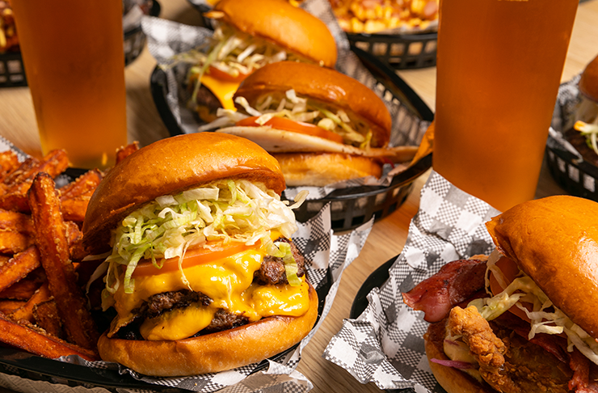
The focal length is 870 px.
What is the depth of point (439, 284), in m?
0.450
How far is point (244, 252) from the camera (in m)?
0.428
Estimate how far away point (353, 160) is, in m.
0.583
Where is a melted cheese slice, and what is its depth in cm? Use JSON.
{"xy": [218, 289], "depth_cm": 41.5}
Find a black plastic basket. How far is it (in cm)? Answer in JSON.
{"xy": [344, 198], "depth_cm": 53.2}
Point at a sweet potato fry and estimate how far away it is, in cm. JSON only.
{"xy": [60, 263], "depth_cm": 44.3}
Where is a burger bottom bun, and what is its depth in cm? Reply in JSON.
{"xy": [211, 346], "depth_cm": 40.8}
